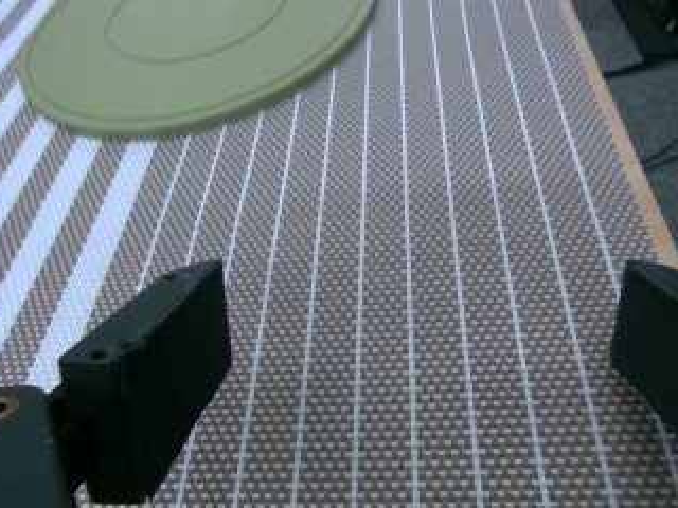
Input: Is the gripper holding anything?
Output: No, there is nothing between its jaws.
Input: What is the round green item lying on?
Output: It is lying on a woven, striped covering on what looks like a table.
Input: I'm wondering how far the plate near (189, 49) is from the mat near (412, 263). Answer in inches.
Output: 5.4 inches
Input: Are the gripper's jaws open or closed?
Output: Wide open
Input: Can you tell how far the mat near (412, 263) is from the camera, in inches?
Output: 4.9 inches
